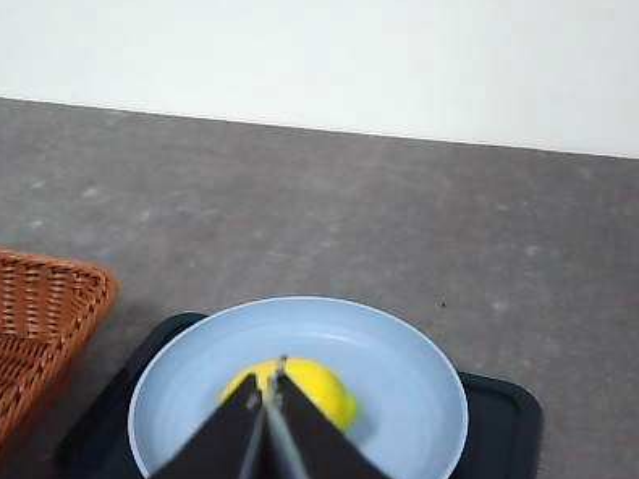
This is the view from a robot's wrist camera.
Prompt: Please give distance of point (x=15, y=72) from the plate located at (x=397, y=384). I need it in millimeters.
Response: approx. 697 millimeters

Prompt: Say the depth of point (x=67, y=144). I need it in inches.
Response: approx. 31.9 inches

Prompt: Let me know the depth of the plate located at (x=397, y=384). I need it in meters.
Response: approx. 0.463 meters

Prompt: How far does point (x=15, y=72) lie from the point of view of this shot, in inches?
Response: approx. 35.9 inches

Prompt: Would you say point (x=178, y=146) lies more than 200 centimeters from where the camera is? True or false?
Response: false

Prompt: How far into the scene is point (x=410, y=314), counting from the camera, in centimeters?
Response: approx. 54.8 centimeters

